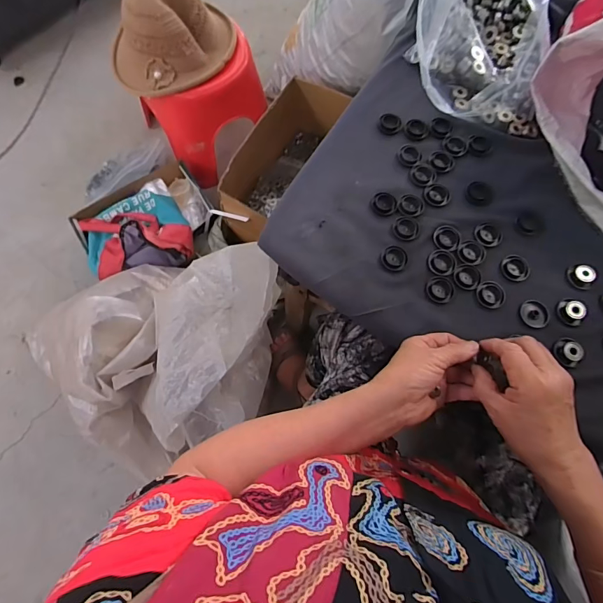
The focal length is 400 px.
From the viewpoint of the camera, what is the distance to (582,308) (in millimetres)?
468

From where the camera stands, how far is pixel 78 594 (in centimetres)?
21.8

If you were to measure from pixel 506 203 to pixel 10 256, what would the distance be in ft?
3.69

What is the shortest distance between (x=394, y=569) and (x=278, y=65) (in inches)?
47.48

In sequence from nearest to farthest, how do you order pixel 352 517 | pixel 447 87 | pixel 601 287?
pixel 352 517, pixel 601 287, pixel 447 87

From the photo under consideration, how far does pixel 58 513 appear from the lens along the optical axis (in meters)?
0.86

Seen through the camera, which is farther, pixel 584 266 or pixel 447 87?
pixel 447 87

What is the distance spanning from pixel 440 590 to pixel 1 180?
1335mm

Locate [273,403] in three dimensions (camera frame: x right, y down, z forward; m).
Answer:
(-0.064, 0.231, 0.895)

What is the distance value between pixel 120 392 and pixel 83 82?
1027mm

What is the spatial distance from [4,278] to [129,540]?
991mm

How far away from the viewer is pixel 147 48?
2.695 feet

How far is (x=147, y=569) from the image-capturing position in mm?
244

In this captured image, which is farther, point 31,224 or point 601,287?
point 31,224

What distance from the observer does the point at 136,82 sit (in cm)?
87.2

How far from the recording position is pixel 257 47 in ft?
4.03

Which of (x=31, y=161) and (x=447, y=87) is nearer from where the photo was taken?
(x=447, y=87)

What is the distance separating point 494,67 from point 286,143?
0.61 meters

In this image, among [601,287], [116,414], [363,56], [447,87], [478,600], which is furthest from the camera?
[363,56]

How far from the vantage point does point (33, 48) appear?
1.20m

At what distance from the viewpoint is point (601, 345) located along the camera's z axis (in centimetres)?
47.7

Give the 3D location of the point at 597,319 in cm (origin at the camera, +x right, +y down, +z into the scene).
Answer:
(35.6, 2.1, 47.7)

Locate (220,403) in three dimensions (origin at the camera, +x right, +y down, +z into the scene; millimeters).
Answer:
(-158, 199, 771)
